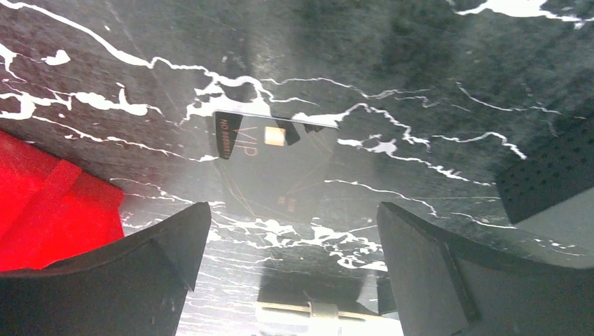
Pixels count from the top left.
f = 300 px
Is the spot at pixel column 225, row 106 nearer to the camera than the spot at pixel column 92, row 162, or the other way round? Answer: It looks like the spot at pixel column 225, row 106 is nearer.
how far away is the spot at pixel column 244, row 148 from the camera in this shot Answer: I'd estimate 0.141 m.
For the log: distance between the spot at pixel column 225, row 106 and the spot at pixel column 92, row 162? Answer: Looks like 0.092 m.
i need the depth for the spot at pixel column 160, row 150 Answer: 0.148 m or so.
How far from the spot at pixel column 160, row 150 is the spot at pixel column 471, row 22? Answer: Just about 0.137 m.
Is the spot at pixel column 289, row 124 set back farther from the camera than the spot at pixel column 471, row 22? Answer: yes
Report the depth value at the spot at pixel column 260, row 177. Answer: The spot at pixel column 260, row 177 sits about 0.158 m away.
